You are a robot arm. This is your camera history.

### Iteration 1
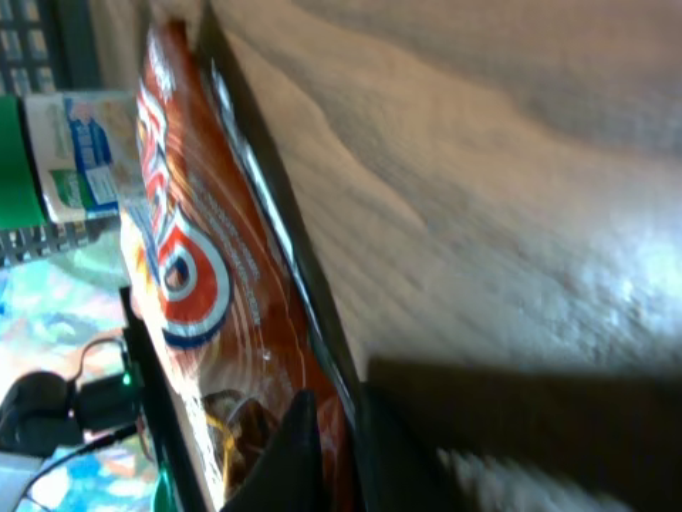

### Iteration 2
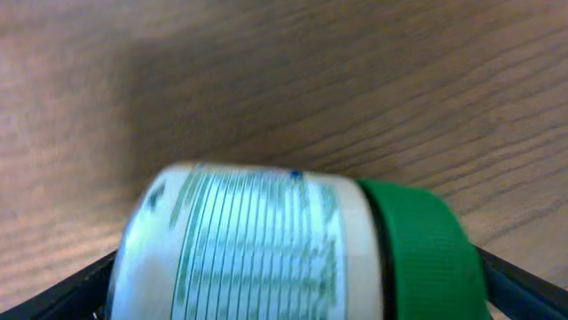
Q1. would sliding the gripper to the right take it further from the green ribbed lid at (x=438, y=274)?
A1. no

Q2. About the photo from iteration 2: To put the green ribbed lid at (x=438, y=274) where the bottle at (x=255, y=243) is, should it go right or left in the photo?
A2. left

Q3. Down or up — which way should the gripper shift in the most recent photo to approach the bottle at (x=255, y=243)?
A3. up

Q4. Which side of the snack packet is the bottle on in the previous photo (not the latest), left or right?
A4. left

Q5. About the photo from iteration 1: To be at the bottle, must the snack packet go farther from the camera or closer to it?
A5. farther

